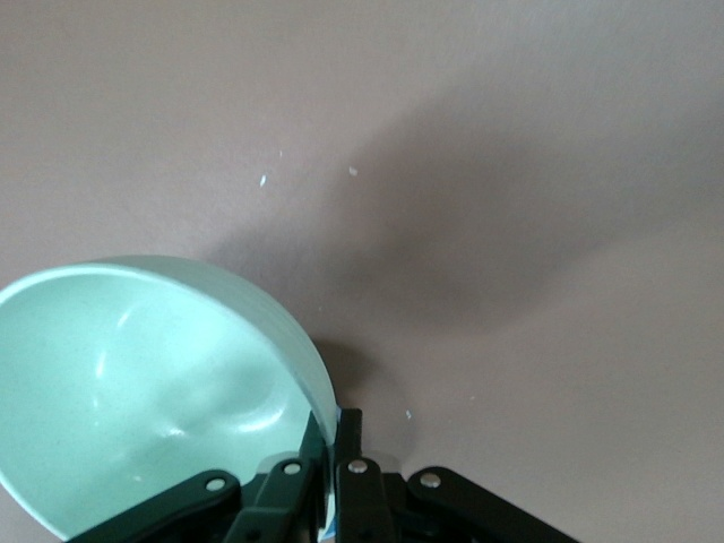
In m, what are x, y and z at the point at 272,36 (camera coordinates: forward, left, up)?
(0.244, 0.052, 0.133)

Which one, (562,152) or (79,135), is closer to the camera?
(562,152)

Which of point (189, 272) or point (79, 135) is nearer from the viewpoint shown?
point (189, 272)

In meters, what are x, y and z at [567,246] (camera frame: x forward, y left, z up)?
(0.249, -0.116, 0.016)

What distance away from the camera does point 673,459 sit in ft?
0.93

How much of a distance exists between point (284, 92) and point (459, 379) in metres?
0.21

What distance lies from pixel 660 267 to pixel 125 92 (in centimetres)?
33.9

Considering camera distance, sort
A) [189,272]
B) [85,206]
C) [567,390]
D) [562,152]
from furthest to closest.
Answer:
[85,206]
[567,390]
[562,152]
[189,272]

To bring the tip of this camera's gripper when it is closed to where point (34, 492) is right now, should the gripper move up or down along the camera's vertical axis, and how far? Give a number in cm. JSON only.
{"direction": "down", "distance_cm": 2.0}

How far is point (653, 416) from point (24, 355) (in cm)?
33.5

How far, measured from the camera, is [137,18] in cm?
25.8

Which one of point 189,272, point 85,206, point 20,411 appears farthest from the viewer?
point 85,206

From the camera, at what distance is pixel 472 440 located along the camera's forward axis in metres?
0.32

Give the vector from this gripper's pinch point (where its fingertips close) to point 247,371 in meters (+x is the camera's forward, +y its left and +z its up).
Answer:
(0.037, 0.043, 0.014)

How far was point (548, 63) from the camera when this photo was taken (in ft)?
0.71

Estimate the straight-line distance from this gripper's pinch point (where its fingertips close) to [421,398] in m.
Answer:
0.16

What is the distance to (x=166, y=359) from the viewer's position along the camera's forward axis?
196mm

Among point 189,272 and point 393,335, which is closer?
point 189,272

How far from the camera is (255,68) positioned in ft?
0.83

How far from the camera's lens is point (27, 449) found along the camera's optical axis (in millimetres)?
160

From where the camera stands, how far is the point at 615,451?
0.957 ft

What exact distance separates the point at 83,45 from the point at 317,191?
17.3 centimetres

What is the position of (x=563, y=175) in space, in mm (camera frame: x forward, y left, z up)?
(236, -108, 53)

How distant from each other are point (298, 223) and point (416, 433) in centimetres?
17.7

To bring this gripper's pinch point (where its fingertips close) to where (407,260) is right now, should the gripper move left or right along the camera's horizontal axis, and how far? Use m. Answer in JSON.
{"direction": "right", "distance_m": 0.038}

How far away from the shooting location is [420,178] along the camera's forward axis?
25.4cm

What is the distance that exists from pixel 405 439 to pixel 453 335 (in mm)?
97
